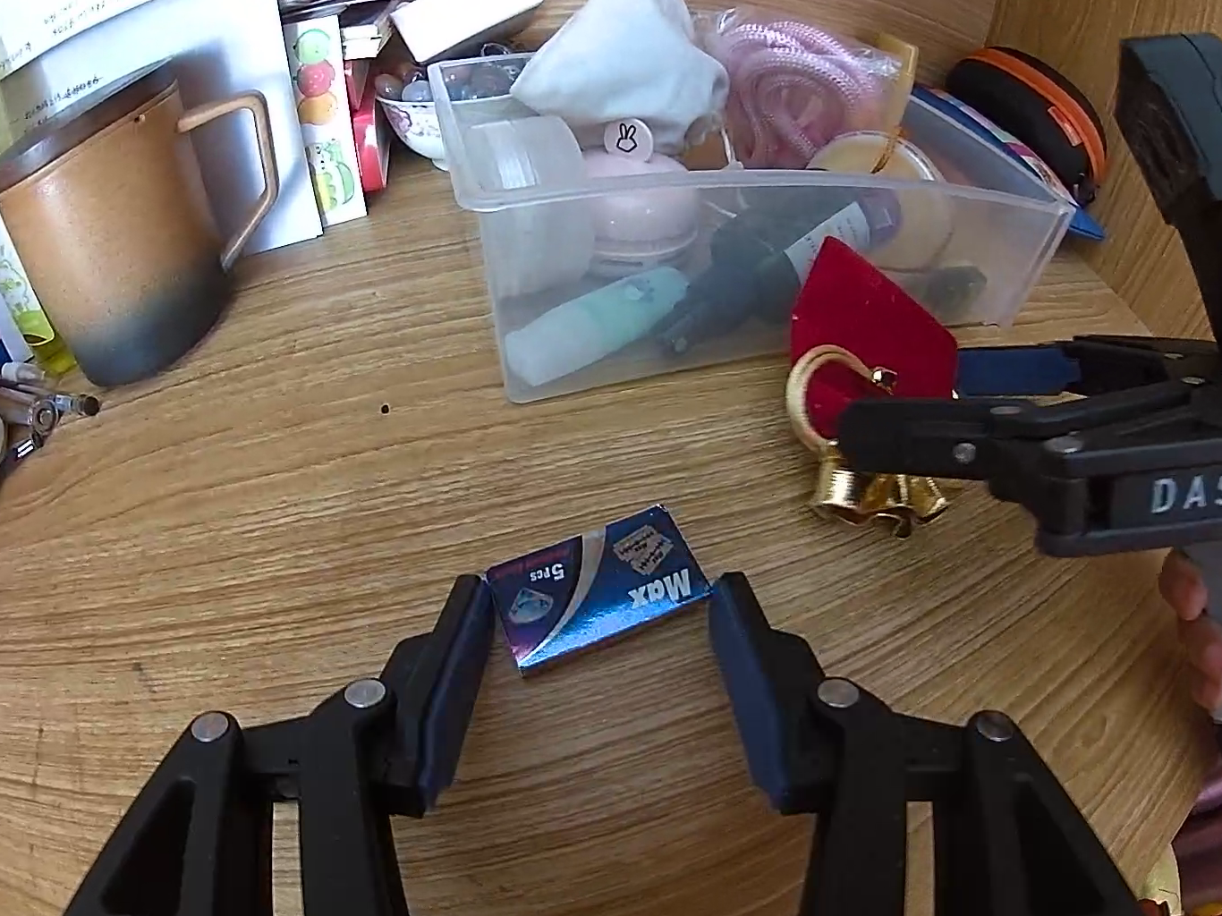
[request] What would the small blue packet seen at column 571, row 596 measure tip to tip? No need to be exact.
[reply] roughly 2 inches
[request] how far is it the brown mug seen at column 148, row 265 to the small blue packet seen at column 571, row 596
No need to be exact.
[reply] roughly 7 inches
